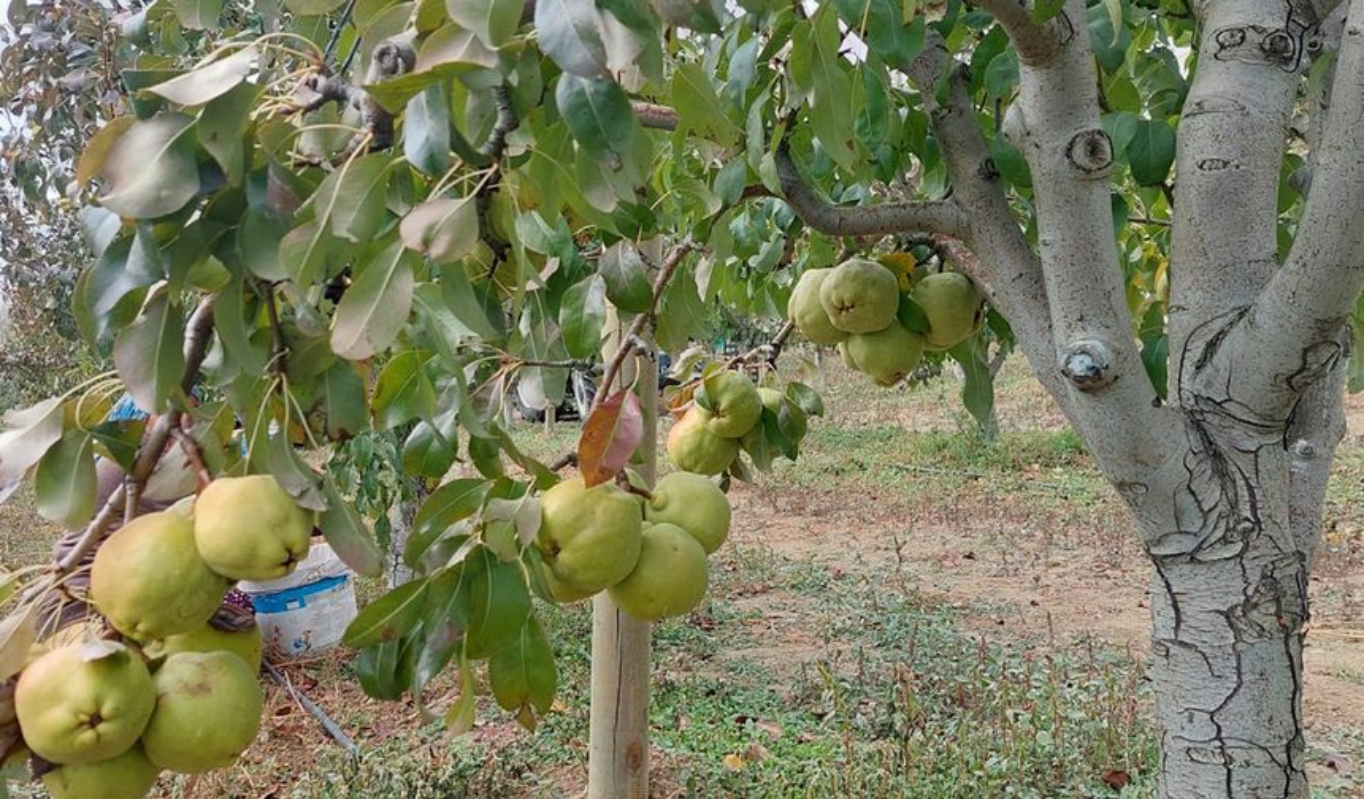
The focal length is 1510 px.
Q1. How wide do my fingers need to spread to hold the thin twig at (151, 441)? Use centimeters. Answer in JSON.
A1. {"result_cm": 1.4}

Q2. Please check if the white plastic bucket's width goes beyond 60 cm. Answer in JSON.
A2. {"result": false}

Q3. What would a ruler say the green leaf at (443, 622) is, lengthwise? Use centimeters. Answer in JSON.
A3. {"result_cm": 10.0}

